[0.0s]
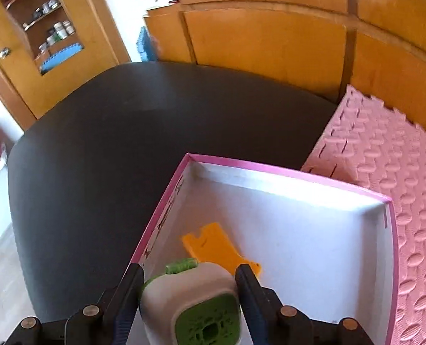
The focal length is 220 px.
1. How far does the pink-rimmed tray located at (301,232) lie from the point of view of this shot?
160 mm
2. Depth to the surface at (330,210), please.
168 mm
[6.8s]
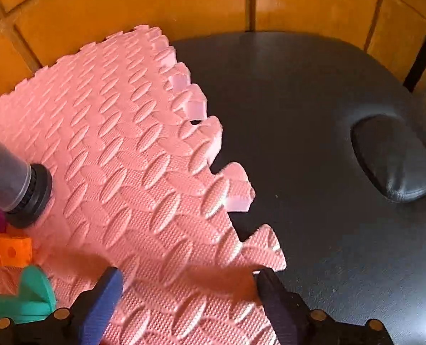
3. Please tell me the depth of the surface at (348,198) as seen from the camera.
162 mm
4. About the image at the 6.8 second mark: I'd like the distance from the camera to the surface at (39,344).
39 mm
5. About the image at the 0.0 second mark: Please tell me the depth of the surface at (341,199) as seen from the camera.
161 mm
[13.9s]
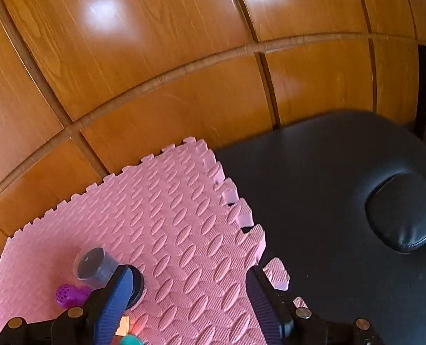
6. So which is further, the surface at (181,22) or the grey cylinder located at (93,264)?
The surface at (181,22)
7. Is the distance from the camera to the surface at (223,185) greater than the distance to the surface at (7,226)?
No
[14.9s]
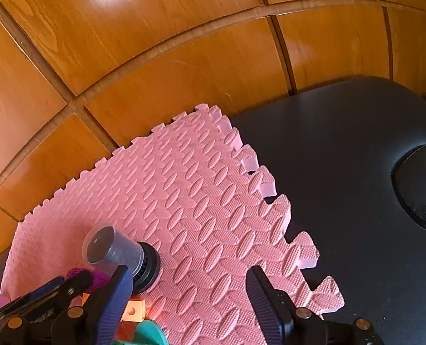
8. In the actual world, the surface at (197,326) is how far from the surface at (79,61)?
409 mm
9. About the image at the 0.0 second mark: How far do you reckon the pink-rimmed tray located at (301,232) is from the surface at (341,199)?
45 mm
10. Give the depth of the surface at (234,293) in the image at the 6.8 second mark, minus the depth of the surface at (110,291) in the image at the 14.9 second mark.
27 mm
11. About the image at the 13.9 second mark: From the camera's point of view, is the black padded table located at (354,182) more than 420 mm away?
No
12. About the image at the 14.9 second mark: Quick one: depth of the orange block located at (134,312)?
149 mm
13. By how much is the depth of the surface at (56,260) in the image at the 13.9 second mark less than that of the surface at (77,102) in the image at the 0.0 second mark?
274 mm
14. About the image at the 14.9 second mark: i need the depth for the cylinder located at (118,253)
165 mm
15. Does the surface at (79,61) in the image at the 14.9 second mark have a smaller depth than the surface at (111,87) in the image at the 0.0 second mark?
Yes
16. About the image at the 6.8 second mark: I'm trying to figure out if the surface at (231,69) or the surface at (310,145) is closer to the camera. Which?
The surface at (310,145)
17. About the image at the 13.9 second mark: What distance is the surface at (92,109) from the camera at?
351 mm
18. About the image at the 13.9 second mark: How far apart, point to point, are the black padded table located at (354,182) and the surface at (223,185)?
192 mm
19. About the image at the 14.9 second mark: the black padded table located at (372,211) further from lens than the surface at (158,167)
No
